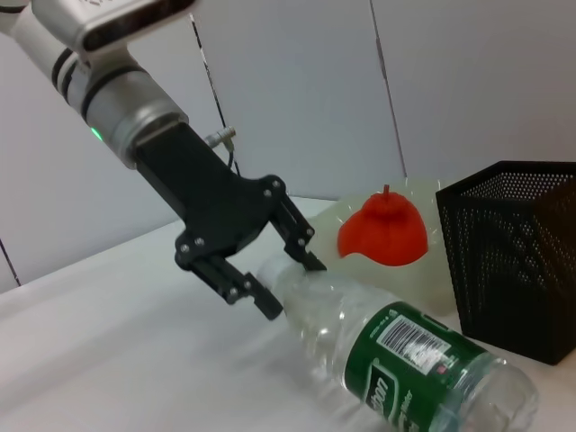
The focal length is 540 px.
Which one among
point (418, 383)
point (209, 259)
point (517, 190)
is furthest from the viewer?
point (517, 190)

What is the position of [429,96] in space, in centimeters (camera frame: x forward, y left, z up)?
(61.2, -15.2, 13.5)

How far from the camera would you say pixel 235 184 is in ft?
1.11

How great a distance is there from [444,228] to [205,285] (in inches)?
13.41

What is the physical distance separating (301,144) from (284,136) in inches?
1.50

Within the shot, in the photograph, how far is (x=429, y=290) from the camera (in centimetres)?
47.0

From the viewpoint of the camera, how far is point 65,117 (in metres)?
0.85

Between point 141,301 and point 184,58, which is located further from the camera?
point 184,58

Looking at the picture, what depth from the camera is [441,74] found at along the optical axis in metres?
0.59

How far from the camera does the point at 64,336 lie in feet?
1.96

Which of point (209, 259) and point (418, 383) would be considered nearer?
point (418, 383)

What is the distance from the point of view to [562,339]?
340 mm

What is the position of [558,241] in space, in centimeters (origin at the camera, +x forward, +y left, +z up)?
(32.5, -15.6, -1.4)

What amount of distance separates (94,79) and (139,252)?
52.0 cm

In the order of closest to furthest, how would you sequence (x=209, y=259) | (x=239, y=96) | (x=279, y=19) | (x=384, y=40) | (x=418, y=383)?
1. (x=418, y=383)
2. (x=209, y=259)
3. (x=384, y=40)
4. (x=279, y=19)
5. (x=239, y=96)

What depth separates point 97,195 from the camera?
891 mm

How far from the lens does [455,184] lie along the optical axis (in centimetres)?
37.6

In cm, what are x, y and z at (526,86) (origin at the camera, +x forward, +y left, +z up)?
(52.0, -21.9, 12.3)

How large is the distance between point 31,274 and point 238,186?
64.7 cm

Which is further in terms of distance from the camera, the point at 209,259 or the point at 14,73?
the point at 14,73

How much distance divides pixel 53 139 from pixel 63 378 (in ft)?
1.51

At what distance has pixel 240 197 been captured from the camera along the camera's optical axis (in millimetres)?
336
